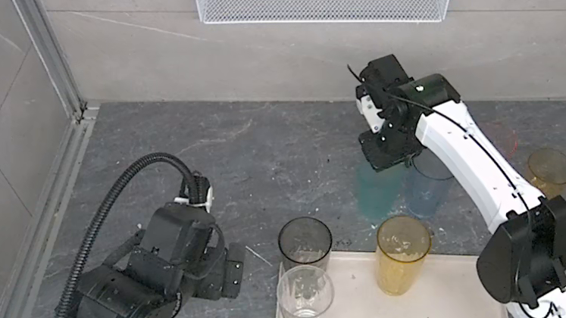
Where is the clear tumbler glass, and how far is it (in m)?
(306, 291), 0.870 m
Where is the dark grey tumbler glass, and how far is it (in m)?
(302, 241), 0.858 m
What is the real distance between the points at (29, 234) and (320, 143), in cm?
60.1
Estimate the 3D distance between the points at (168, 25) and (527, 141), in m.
0.787
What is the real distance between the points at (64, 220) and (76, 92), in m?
0.334
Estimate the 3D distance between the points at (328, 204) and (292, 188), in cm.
8.2
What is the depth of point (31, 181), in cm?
106.1
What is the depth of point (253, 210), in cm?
105.9
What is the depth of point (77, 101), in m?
1.245
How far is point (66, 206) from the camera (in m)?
1.072
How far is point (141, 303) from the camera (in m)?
0.500
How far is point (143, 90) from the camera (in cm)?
124.8
